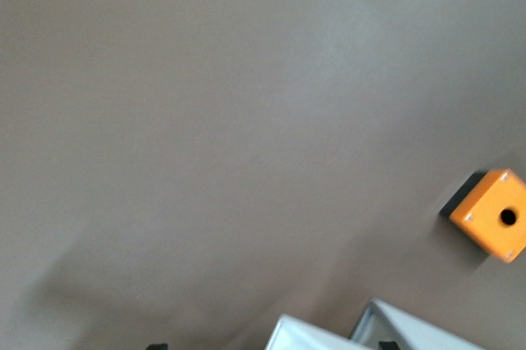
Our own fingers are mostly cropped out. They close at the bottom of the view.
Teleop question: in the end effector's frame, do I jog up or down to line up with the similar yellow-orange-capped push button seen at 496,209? up
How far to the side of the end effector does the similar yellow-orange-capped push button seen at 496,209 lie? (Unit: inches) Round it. right 9 in
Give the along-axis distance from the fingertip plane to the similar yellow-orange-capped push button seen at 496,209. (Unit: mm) 232 mm
